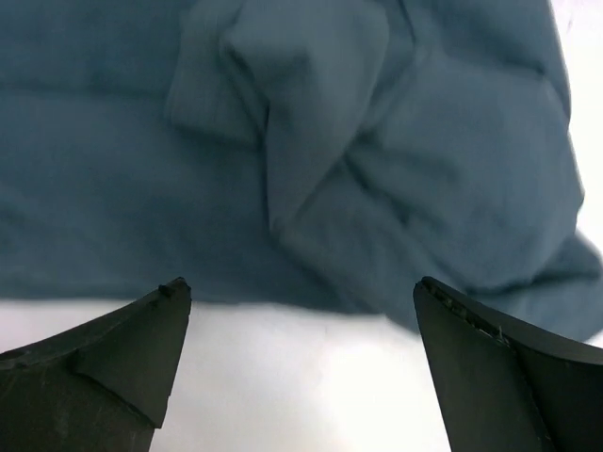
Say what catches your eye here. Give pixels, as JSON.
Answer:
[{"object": "teal t-shirt", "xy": [311, 141]}]

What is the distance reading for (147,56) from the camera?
0.200m

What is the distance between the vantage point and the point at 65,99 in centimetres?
20.4

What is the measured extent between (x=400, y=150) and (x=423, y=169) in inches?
0.65

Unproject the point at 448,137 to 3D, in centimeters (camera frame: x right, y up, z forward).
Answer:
(7.8, 4.9, 20.0)

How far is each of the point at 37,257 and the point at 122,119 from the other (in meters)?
0.098

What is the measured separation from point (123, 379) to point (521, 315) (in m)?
0.210

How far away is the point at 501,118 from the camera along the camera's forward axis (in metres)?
0.203

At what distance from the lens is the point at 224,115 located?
0.648 ft

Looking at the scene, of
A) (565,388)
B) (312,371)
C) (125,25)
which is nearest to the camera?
(565,388)

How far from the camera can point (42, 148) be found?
8.18 inches

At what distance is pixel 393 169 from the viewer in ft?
0.659

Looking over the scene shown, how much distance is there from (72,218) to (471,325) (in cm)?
21.7

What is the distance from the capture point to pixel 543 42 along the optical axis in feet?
0.646

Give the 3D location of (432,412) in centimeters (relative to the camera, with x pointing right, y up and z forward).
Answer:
(8.1, -11.8, 23.4)

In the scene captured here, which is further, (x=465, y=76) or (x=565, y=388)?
(x=465, y=76)

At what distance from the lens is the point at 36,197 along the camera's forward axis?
0.212 metres

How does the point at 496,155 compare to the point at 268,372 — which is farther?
the point at 268,372
